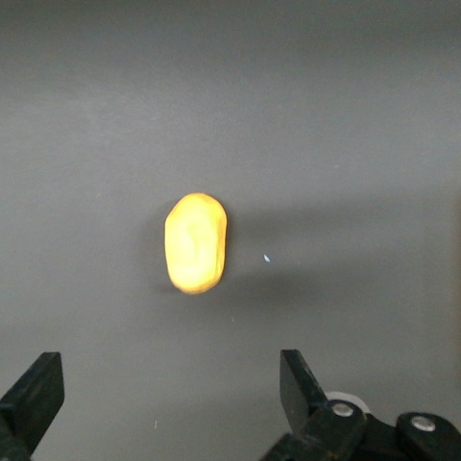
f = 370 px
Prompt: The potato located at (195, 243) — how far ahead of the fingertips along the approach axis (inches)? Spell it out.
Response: Seven inches

